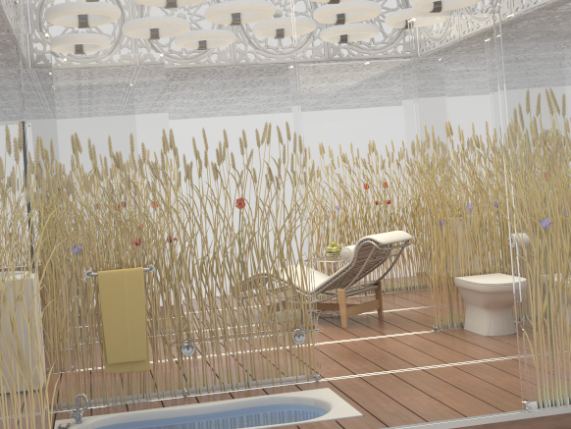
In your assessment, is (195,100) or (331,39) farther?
(331,39)

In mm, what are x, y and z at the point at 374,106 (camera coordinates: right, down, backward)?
(991, -1209, -9759)

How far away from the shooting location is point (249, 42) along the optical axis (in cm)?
563

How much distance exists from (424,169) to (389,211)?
2603 millimetres

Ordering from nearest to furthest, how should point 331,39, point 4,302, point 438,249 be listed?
point 4,302 < point 438,249 < point 331,39

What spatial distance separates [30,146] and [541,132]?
3.01 m

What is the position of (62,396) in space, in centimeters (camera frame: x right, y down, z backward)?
(-139, 113, -541)

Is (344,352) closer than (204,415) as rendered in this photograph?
No

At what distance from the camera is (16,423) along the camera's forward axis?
415cm

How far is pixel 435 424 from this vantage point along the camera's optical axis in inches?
183

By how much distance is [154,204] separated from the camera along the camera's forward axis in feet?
18.1

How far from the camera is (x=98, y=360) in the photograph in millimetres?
5455

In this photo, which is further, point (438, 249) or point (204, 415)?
point (438, 249)

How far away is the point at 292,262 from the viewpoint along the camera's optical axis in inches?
225

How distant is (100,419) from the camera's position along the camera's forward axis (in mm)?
5193

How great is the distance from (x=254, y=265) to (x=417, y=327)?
2.40m

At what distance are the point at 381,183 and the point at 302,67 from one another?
1.56m

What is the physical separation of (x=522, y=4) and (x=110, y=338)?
3.10m

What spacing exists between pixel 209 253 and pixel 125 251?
539mm

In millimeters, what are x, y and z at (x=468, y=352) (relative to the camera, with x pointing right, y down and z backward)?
(1316, 995, -6380)

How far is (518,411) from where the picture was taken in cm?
480

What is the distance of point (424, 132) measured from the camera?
7241mm

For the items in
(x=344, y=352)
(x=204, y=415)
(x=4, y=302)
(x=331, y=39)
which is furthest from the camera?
(x=331, y=39)
